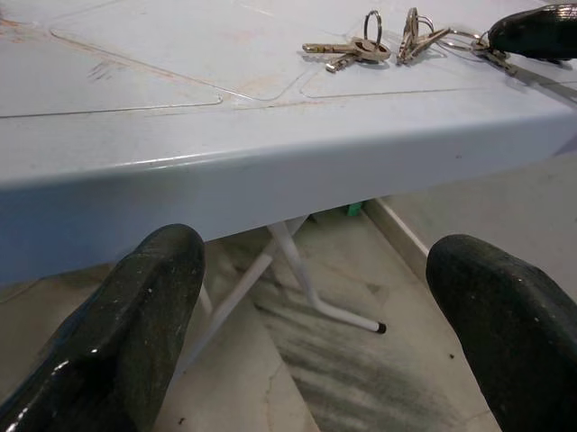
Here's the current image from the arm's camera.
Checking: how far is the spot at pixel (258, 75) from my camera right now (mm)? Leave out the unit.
170
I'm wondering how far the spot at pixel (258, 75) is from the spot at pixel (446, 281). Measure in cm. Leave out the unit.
12.6
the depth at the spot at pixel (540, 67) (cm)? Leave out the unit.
28.0
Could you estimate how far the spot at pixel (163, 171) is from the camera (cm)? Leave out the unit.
11.9
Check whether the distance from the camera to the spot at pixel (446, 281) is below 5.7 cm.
no
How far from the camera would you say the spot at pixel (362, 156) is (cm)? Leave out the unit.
16.4
